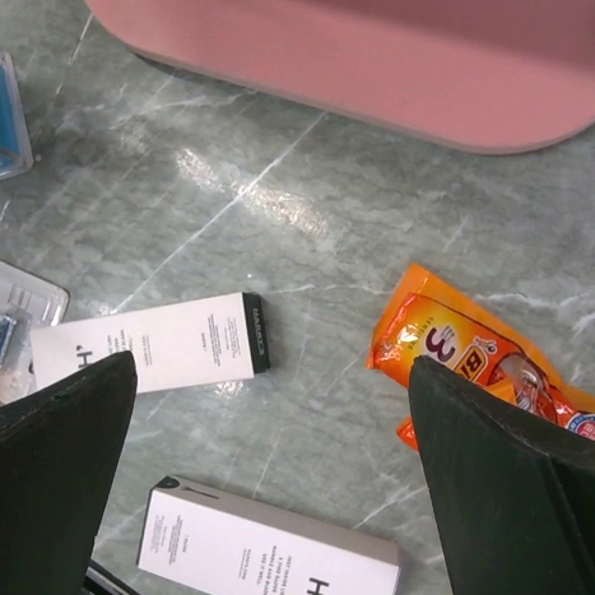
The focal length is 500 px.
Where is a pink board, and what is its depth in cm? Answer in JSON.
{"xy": [470, 75], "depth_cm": 29.8}
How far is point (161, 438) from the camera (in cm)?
37.0
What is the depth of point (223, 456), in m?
0.359
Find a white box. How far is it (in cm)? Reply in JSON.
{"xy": [209, 340], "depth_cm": 32.6}
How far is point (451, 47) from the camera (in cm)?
30.1
